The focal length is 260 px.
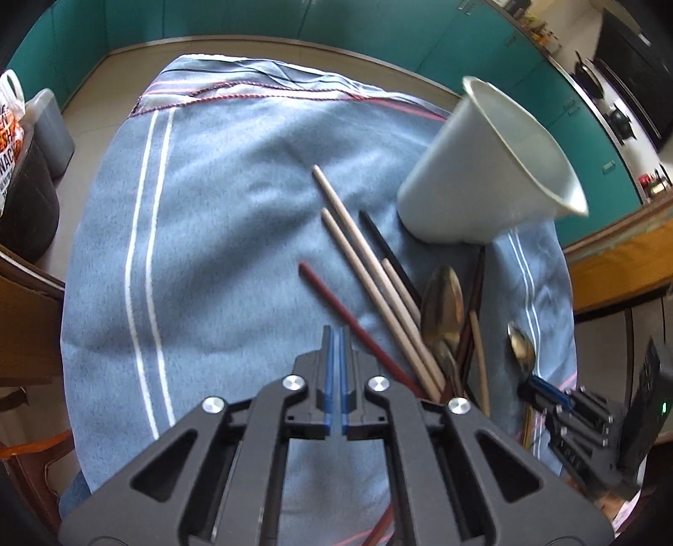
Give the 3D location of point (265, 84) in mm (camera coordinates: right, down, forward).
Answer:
(-63, -163, 181)

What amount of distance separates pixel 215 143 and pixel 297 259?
10.2 centimetres

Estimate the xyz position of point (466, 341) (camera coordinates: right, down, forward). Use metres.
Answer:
(0.097, 0.056, 0.171)

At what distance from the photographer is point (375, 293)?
159 mm

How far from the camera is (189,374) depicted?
0.110 metres

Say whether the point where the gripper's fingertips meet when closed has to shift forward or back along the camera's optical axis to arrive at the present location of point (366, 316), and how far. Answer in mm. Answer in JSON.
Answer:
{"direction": "forward", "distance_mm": 25}

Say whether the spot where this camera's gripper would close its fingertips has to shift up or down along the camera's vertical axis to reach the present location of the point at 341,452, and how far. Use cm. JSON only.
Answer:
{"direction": "down", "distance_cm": 7.2}

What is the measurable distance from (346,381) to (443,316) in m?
0.094

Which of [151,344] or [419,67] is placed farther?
[419,67]

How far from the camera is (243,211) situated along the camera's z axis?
145 millimetres

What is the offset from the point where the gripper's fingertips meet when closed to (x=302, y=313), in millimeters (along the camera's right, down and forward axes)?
(-19, -9, 12)

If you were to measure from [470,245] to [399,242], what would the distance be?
7.6 centimetres

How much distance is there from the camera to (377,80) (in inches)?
43.83

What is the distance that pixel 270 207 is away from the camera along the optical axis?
0.152 meters

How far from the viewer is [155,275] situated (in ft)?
0.387

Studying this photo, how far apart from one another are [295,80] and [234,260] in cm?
18.3

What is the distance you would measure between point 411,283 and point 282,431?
0.134 metres

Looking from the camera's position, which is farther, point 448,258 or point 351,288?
point 448,258

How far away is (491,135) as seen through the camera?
9.6cm

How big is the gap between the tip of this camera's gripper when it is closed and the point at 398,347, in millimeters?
50

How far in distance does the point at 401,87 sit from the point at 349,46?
0.394 metres

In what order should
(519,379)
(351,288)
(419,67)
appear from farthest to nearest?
(419,67)
(519,379)
(351,288)

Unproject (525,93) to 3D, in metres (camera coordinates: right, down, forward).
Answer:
(1.392, -1.290, 1.184)

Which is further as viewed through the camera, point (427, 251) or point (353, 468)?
point (427, 251)

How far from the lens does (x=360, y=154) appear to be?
0.616 feet

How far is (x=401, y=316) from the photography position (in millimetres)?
159

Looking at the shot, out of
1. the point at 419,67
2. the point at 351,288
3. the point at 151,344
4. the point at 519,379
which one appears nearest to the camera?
the point at 151,344
